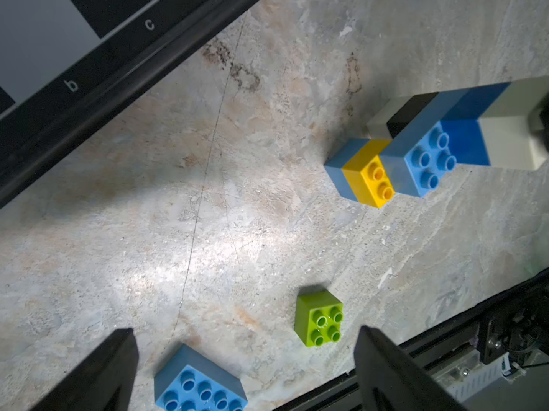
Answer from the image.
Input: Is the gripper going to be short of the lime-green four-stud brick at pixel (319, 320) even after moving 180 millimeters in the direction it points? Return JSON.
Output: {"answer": false}
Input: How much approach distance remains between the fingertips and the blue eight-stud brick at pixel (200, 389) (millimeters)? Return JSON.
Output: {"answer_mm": 37}
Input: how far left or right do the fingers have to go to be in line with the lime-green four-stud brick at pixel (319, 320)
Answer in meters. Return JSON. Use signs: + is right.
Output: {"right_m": 0.058}
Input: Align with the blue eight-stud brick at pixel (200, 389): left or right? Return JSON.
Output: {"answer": "left"}
